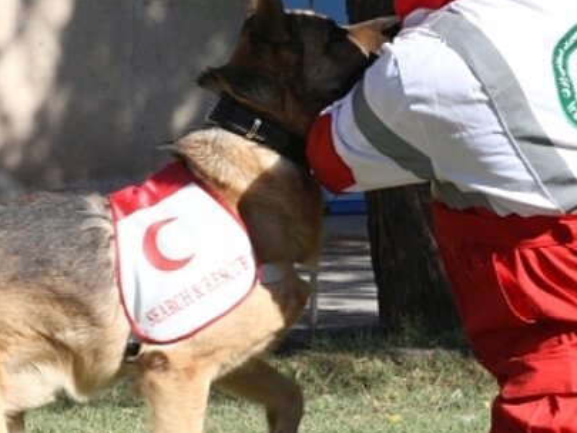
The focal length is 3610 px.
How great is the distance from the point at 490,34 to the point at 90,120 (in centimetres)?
2340

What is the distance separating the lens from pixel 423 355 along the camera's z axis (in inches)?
689

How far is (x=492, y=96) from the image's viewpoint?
9109 millimetres

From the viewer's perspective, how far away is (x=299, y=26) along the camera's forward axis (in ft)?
33.5

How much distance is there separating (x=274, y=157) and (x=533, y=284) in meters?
1.05

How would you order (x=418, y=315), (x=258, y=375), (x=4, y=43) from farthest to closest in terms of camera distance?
(x=4, y=43) > (x=418, y=315) > (x=258, y=375)

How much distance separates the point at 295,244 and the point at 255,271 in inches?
9.9

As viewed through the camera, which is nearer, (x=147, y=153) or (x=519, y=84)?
(x=519, y=84)

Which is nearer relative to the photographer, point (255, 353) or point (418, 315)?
point (255, 353)

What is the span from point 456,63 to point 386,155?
0.39 meters

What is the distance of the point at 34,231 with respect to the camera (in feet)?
33.7

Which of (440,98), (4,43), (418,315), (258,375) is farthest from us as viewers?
(4,43)

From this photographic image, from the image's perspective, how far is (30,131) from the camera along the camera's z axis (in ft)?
106

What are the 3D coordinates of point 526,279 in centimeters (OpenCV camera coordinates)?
(62, 17, 942)

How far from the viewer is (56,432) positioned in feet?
49.8

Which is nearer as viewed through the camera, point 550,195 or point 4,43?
point 550,195

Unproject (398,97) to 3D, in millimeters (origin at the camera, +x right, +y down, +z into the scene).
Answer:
(277, -301, 9137)

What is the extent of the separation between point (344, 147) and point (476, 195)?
37 cm

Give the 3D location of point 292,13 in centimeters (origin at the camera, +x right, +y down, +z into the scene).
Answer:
(1, -58, 1025)

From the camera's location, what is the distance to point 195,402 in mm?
9950

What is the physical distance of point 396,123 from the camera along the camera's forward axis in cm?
922

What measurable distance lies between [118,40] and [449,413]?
1689 cm

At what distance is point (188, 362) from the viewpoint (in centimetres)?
993
